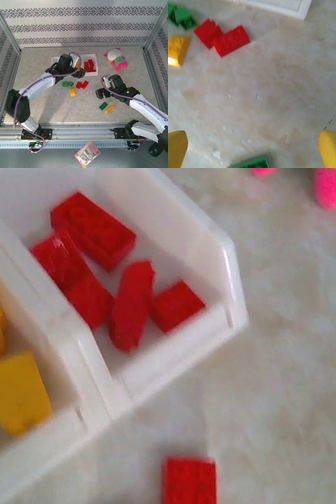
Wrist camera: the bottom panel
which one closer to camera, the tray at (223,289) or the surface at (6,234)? The surface at (6,234), it seems.
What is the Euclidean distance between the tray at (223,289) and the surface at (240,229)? Roughly 113 mm.
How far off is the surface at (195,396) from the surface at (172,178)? Best guess: 208 mm.
